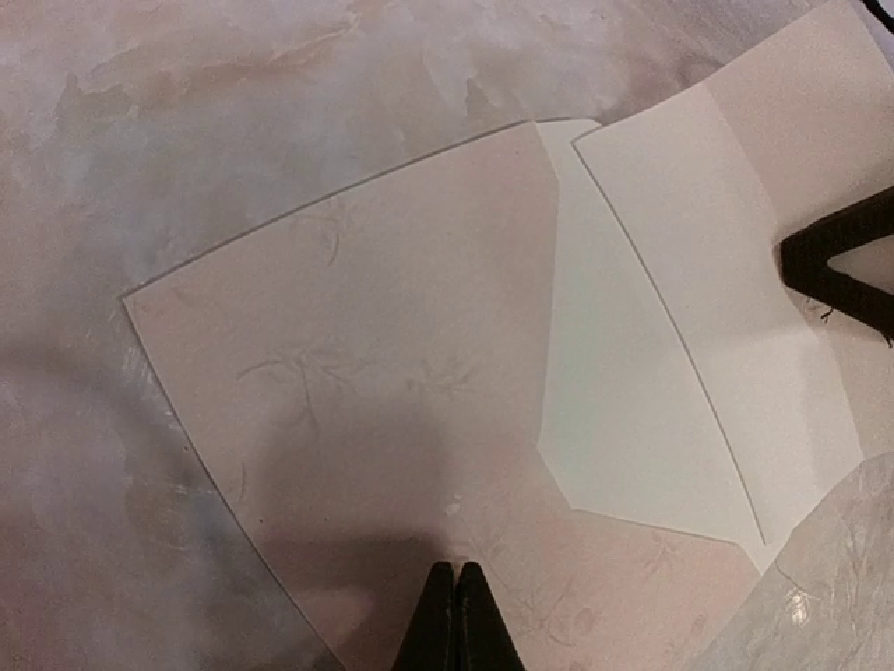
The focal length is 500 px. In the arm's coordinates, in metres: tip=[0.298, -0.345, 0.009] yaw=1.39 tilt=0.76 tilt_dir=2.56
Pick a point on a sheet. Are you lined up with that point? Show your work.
Sheet: at (780, 140)
Spot straight below the gripper: (448, 576)
Gap right in the image ≈ 0.092 m
Gap up in the image ≈ 0.108 m
Image right, in the arm's axes = (cos(yaw), sin(yaw)) = (cos(1.39), sin(1.39)) = (0.180, 0.984)
Image up, in the arm's axes = (-sin(yaw), cos(yaw)) = (-0.984, 0.180)
Move = gap right * image right + gap up * image up = 0.092 * (0.180, 0.984) + 0.108 * (-0.984, 0.180) = (-0.090, 0.110) m
Goal = tip + move = (0.298, -0.345) + (-0.090, 0.110) = (0.208, -0.235) m
Distance to move = sqrt((-0.090)^2 + 0.110^2) = 0.142 m
Lined up (within 0.02 m)? 0.142 >= 0.02, so no
